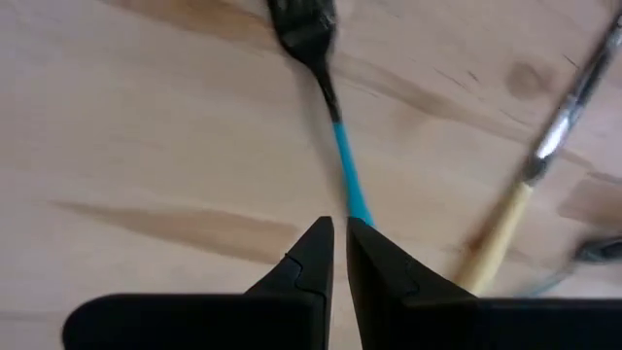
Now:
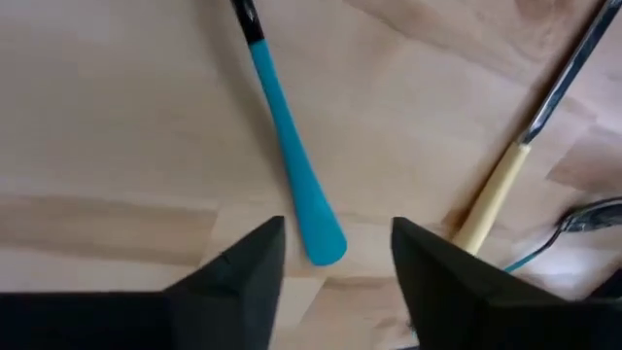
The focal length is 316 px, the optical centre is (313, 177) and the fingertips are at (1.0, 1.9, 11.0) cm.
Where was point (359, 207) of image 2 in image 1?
[395, 229]
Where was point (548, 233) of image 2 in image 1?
[566, 262]
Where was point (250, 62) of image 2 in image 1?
[331, 134]
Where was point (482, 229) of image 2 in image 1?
[496, 252]
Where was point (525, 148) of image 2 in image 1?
[528, 189]
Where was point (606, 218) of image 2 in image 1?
[614, 251]
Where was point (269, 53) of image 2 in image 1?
[345, 130]
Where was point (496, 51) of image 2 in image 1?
[496, 120]
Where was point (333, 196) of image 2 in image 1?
[377, 220]
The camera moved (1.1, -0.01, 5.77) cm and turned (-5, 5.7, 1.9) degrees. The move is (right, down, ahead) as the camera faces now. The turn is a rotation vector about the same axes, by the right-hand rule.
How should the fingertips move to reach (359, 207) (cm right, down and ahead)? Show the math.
In image 1: (395, 229)
Lens distortion: small
Corrected for the turn = (395, 229) rotated by (5, -5.7, -1.9) degrees = (363, 198)
Parallax in y = 198 − 207 = -9 px, too small to triangulate
Depth ≈ 15.3 cm
Right of the camera = (x − centre x) × depth ÷ focal length = (359 − 313) × 15.3 ÷ 316 = 2.2 cm
Down from the camera = (y − centre y) × depth ÷ focal length = (207 − 177) × 15.3 ÷ 316 = 1.5 cm
Offset = (right, down, depth) − fingertips = (2.2, 1.5, 15.3) − (1.0, 1.9, 11.0) = (1.2, -0.4, 4.3) cm
Between the fingers? no
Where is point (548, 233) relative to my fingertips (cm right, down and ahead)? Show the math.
In image 1: (566, 262)
Lens distortion: small
Corrected for the turn = (566, 262) rotated by (5, -5.7, -1.9) degrees = (516, 221)
Parallax in x = 516 − 548 = -32 px
Pixels from centre = 516 − 313 = 203 px
Depth = (focal length × move right − pixels from centre × move ahead) ÷ parallax = (316 × 1.1 − 203 × 5.77) ÷ (-32) = (347.6 − 1171.31) ÷ (-32) = -823.71 ÷ (-32) = 25.7 cm
Right of the camera ≈ 19.4 cm
Down from the camera ≈ 4.6 cm
Offset = (right, down, depth) − fingertips = (19.4, 4.6, 25.7) − (1.0, 1.9, 11.0) = (18.4, 2.7, 14.7) cm
Between the fingers? no
